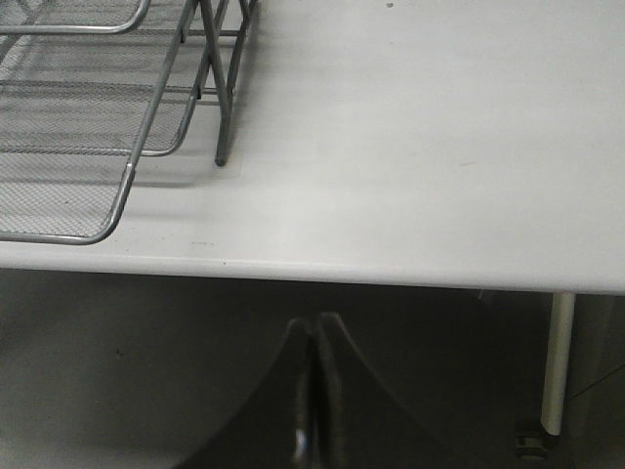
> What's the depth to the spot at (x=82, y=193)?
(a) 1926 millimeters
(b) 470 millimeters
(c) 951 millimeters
(b)
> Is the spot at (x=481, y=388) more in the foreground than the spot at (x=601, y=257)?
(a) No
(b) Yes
(a)
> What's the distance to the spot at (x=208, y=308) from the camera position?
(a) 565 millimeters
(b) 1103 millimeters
(b)
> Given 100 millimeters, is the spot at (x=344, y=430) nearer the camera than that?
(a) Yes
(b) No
(a)
